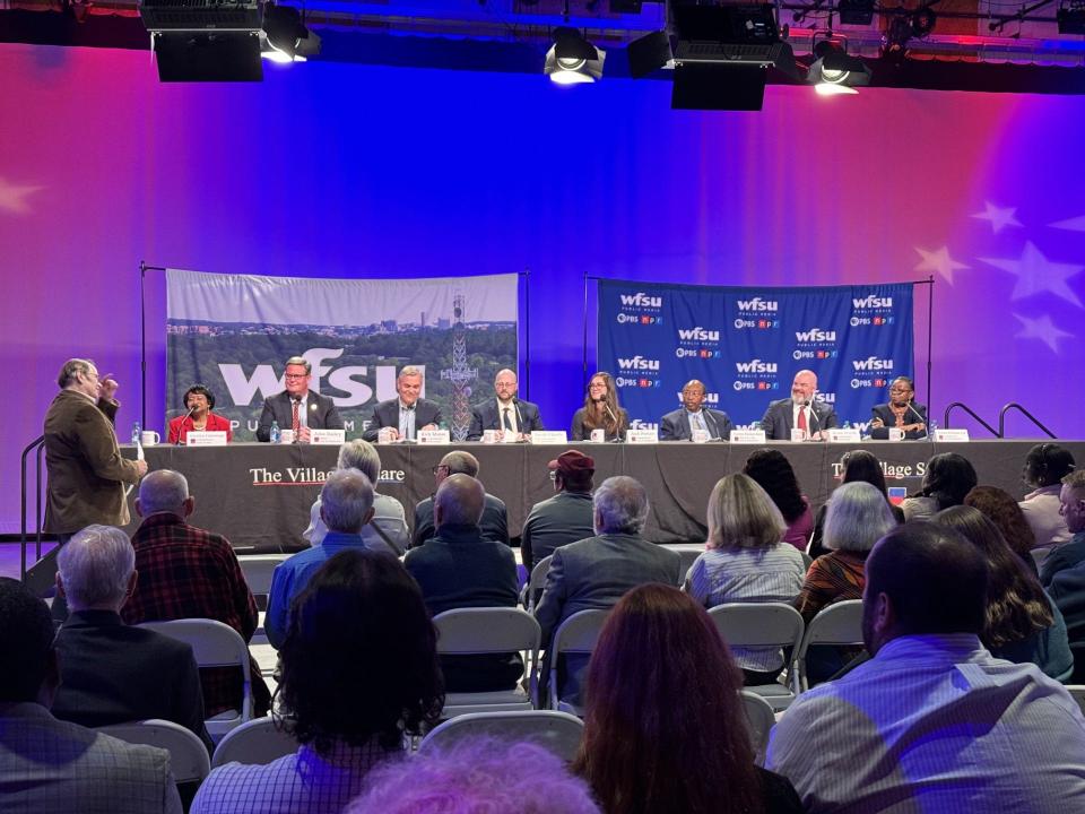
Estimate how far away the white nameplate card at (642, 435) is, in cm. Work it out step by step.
Opposite edges: (626, 436), (658, 436)
Real size ≈ 22.8 cm
Size in the image = 658 - 626 = 32 px
Focal length ≈ 1030 px
Depth = focal length · real size / size in the image = 1030 · 22.8 / 32 = 733.9 cm
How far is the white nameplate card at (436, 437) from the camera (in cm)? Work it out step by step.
Opposite edges: (417, 437), (450, 437)
Real size ≈ 22.2 cm
Size in the image = 450 - 417 = 33 px
Depth = focal length · real size / size in the image = 1030 · 22.2 / 33 = 692.9 cm
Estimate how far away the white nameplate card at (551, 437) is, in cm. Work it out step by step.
Opposite edges: (529, 437), (567, 437)
Real size ≈ 25.9 cm
Size in the image = 567 - 529 = 38 px
Depth = focal length · real size / size in the image = 1030 · 25.9 / 38 = 702.0 cm
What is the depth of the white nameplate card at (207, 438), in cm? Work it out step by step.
Opposite edges: (186, 438), (229, 438)
Real size ≈ 27.0 cm
Size in the image = 229 - 186 = 43 px
Depth = focal length · real size / size in the image = 1030 · 27.0 / 43 = 646.7 cm
